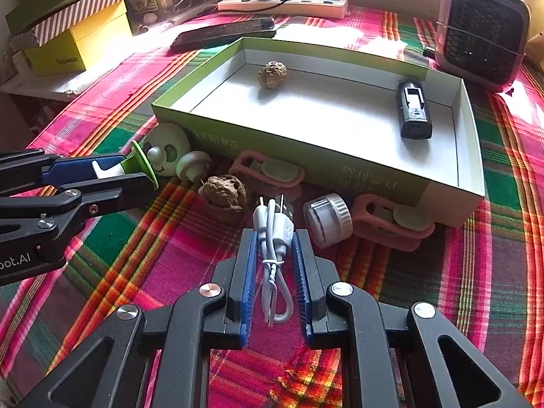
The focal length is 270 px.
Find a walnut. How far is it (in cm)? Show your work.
Pixel: (272, 75)
Opposite edges: (258, 74), (286, 74)
Apparent span = 286 - 258 = 28 px
Actual span ~ 2.7 cm
Distance from the camera = focal length * actual span / apparent span = 270 * 2.7 / 28 = 26.0 cm
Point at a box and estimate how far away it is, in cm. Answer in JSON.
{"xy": [331, 120], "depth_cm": 22.1}
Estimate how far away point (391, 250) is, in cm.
14.3
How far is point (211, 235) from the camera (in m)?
0.161
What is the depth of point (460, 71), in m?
0.256
